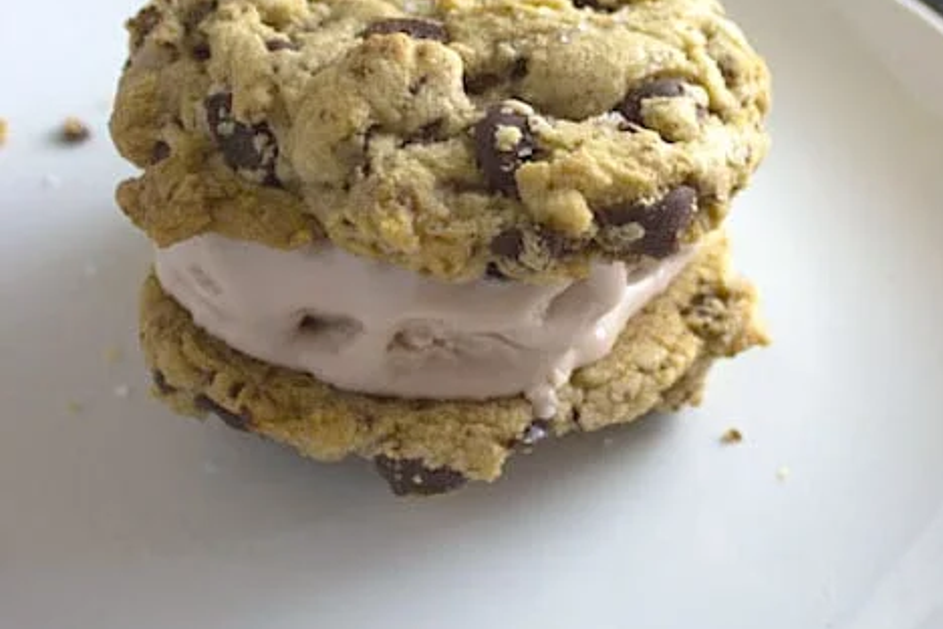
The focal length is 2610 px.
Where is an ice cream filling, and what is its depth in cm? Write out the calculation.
Location: (406, 317)
Endpoints: (168, 293), (619, 333)
Size in pixels = sqrt((619 - 168)^2 + (333 - 293)^2) = 453 px
True size: about 5.8 cm
Depth = focal length * true size / size in pixels = 2610 * 5.8 / 453 = 33.4 cm
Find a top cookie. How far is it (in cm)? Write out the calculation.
Location: (438, 93)
Endpoints: (123, 87), (764, 99)
Size in pixels = sqrt((764 - 123)^2 + (99 - 87)^2) = 641 px
True size: about 8.3 cm
Depth = focal length * true size / size in pixels = 2610 * 8.3 / 641 = 33.8 cm
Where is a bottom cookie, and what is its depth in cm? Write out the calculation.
Location: (460, 426)
Endpoints: (176, 408), (762, 341)
Size in pixels = sqrt((762 - 176)^2 + (408 - 341)^2) = 590 px
True size: about 7.6 cm
Depth = focal length * true size / size in pixels = 2610 * 7.6 / 590 = 33.6 cm
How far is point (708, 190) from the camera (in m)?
0.332
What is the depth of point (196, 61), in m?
0.348
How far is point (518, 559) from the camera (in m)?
0.328
